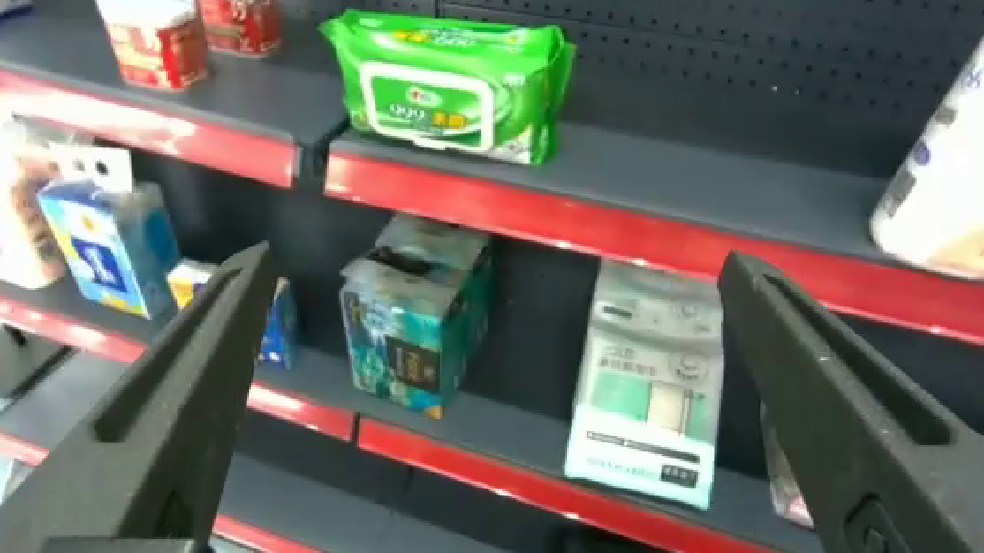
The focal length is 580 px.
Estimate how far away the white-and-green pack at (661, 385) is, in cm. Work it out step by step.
Actual span ≈ 17.4 cm
Endpoints: (580, 371), (719, 396)
Span in pixels = √((719 - 580)² + (396 - 371)²) = 141 px
Distance = focal length · actual span / span in pixels = 580 · 17.4 / 141 = 71.6 cm
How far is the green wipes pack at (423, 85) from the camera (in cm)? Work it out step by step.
Actual span ≈ 18.5 cm
Endpoints: (344, 79), (563, 97)
Span in pixels = √((563 - 344)² + (97 - 79)²) = 220 px
Distance = focal length · actual span / span in pixels = 580 · 18.5 / 220 = 48.8 cm
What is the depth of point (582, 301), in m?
0.880
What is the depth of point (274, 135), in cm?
51.5
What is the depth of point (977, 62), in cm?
37.2
